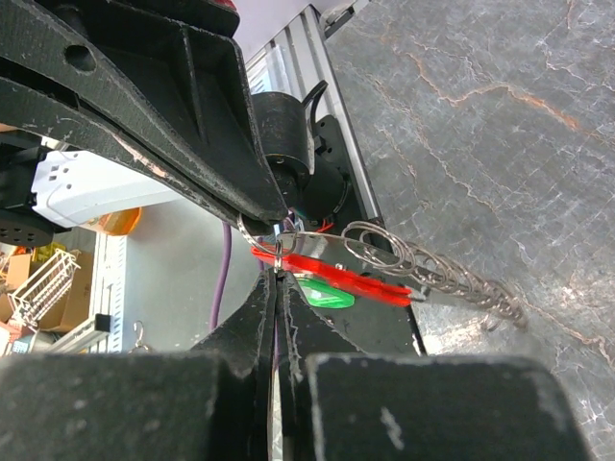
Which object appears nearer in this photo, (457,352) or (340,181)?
(457,352)

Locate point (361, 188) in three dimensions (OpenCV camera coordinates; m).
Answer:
(0.054, -0.042, 0.424)

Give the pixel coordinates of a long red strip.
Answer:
(342, 275)

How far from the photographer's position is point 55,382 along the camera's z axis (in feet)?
0.10

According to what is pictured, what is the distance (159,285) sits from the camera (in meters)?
0.61

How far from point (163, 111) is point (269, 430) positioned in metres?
0.11

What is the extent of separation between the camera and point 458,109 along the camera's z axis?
1.265ft

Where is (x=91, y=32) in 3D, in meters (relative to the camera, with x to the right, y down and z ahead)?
(-0.072, -0.067, 0.134)

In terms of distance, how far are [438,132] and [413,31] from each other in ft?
0.44

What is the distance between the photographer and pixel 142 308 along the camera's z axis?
622 mm

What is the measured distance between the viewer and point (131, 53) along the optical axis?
14.6 cm

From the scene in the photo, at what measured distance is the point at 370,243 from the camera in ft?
1.28

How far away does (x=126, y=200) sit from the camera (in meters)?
0.37

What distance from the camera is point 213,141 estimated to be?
5.76 inches

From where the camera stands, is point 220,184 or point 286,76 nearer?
point 220,184

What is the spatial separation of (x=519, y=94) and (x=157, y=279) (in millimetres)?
520

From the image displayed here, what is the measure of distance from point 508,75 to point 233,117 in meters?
0.30

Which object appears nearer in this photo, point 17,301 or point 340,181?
point 340,181
